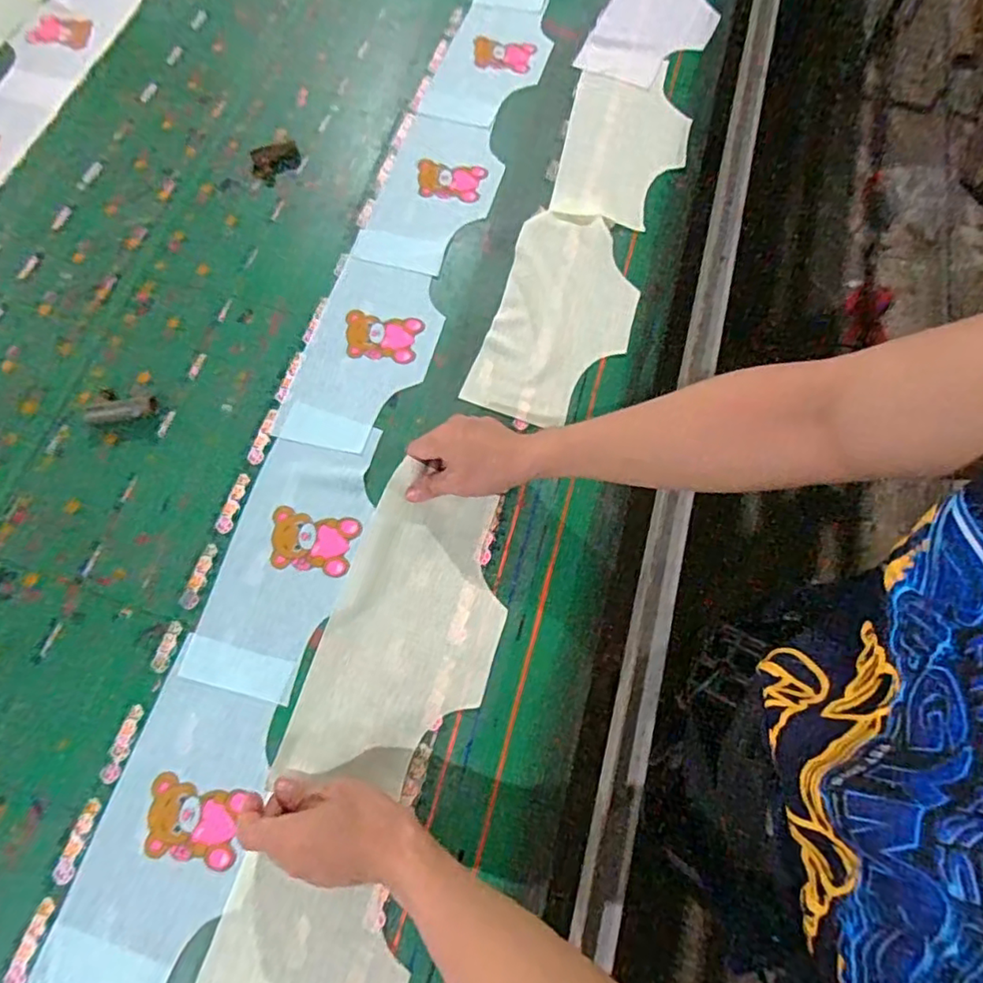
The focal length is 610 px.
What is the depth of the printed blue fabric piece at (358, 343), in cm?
67.3
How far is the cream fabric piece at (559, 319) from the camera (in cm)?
68.3
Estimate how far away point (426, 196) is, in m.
0.75
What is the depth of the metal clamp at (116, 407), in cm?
63.7
